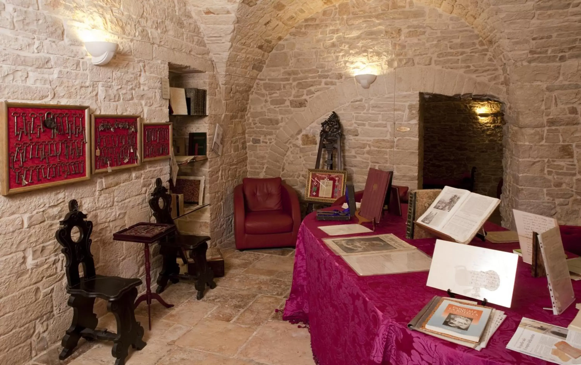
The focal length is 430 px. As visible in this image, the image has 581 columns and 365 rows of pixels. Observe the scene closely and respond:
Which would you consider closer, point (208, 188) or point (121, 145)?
point (121, 145)

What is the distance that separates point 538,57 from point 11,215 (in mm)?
4931

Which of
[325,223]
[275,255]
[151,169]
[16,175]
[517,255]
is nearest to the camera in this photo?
[517,255]

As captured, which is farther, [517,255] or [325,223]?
[325,223]

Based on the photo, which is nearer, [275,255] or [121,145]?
[121,145]

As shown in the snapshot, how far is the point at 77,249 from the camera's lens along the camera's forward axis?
3.09 metres

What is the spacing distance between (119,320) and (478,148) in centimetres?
782

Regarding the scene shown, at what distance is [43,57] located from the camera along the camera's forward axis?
294 cm

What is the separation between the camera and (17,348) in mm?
2848

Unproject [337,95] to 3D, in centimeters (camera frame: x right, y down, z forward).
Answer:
(66, -122, 596)

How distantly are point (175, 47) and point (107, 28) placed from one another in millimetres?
1027

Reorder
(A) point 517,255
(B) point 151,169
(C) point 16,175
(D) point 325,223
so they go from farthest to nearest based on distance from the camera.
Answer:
1. (B) point 151,169
2. (D) point 325,223
3. (C) point 16,175
4. (A) point 517,255

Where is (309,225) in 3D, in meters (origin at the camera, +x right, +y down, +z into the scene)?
(0.15, 0.32, 3.21)

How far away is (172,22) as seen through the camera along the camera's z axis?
14.4ft

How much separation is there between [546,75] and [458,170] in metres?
4.65

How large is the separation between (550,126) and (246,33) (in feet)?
11.9

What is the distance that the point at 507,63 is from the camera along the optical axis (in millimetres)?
4633

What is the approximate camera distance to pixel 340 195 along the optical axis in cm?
570

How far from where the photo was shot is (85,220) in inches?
131

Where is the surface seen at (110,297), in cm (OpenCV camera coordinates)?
(-121, 77, 286)

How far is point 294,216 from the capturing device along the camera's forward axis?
5.46 m

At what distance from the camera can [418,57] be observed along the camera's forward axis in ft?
18.1

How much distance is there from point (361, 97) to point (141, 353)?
4.19 meters
